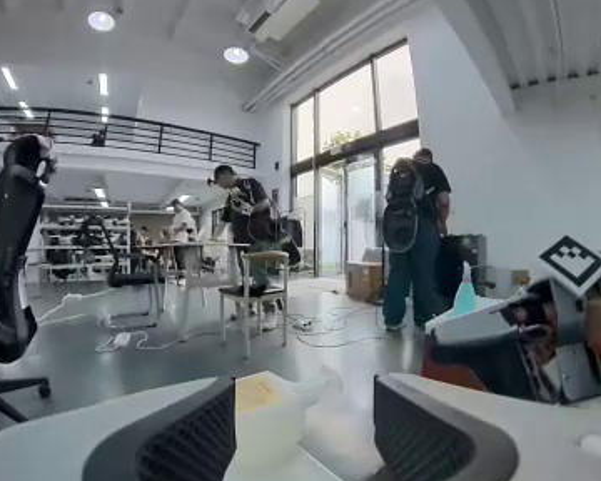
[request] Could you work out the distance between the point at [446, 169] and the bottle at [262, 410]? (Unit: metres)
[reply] 3.63 m
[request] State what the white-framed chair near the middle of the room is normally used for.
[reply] It is normally used for sitting on.
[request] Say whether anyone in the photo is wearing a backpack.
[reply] Yes, someone is wearing one.
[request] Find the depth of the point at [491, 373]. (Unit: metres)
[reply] 0.20 m
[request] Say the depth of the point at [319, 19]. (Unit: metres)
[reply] 4.50 m
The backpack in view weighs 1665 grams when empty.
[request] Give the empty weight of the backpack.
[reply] The backpack weighs 1665 grams when empty.
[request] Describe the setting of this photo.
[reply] A large indoor workshop or office space
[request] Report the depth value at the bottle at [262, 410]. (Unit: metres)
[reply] 0.26 m
